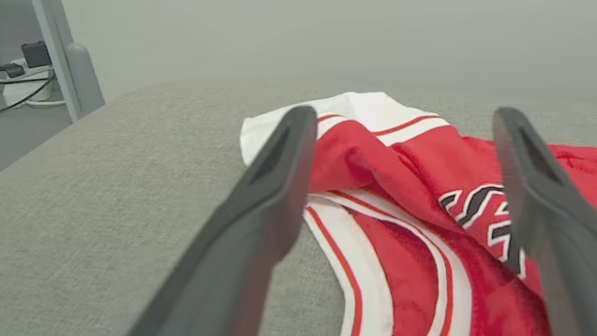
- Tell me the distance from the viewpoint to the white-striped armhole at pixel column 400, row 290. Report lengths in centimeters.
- about 22.7 centimeters
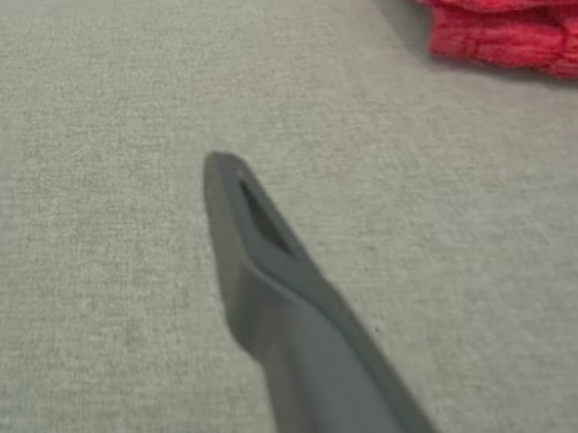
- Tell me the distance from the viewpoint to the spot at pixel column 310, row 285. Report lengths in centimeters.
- about 8.6 centimeters
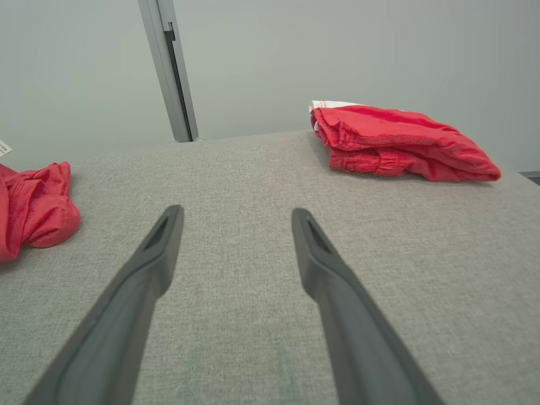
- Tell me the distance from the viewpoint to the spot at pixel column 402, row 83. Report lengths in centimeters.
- about 64.7 centimeters
